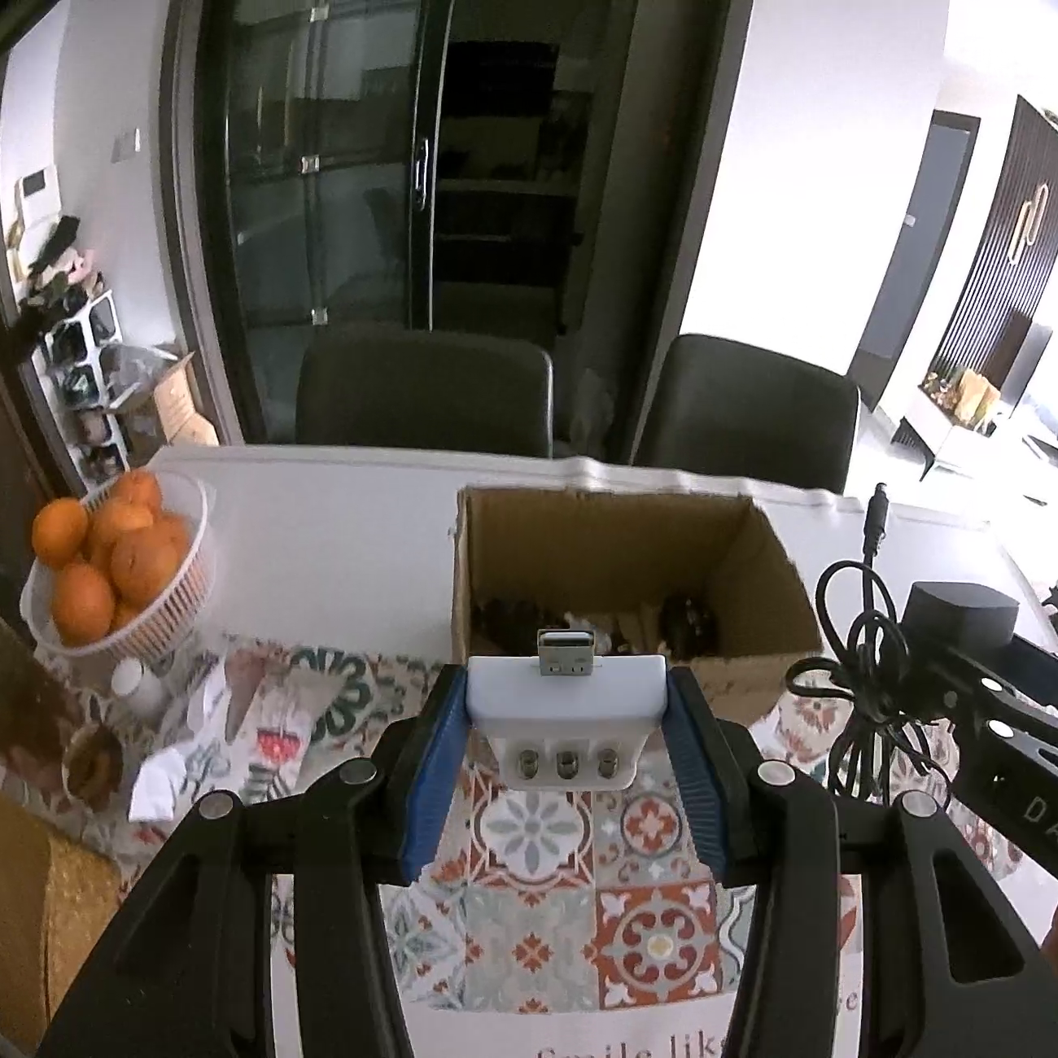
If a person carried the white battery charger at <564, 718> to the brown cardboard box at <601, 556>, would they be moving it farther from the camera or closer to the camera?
farther

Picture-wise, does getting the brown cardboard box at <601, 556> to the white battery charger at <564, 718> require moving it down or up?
down

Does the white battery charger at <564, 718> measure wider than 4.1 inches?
no

